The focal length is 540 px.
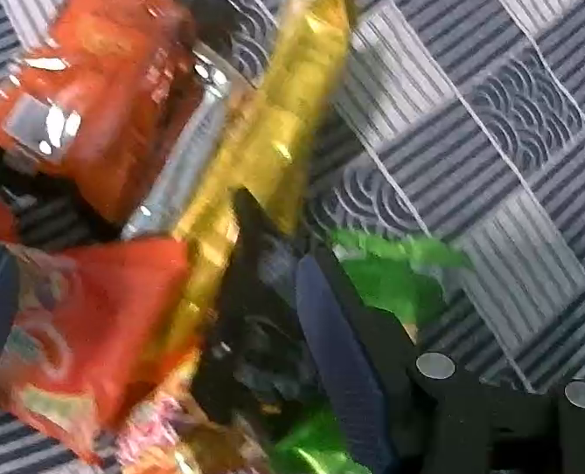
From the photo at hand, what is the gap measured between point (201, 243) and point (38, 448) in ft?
0.456

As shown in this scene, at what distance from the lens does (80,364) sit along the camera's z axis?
0.690ft

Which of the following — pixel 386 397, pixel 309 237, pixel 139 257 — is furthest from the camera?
pixel 309 237

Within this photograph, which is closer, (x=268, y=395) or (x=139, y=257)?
(x=268, y=395)

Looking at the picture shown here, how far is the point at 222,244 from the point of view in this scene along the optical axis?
9.32 inches

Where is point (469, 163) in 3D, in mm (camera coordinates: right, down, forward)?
(111, -40, 321)

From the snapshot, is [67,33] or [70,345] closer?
[70,345]

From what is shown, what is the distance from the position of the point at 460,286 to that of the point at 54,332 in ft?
0.715

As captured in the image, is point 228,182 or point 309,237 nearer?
point 228,182

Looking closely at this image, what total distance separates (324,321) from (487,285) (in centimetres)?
22.7

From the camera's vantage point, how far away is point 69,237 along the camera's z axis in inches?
11.16

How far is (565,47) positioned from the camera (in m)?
0.334

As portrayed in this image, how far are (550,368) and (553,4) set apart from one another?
0.240m

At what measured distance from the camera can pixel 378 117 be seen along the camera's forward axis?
1.055 feet

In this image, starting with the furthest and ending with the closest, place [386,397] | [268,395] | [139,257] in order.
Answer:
[139,257]
[268,395]
[386,397]

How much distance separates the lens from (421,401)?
0.083 metres

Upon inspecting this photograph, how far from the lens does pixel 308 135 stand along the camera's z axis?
0.249 m

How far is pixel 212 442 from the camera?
0.216 metres

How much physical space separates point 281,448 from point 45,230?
174 mm

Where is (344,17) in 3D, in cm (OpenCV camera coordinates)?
(2.8, -10.4, 24.6)

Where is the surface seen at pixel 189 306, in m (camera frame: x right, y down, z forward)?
(-0.043, 0.031, 0.230)

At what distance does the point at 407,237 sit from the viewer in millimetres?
308

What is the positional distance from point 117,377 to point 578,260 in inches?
10.80
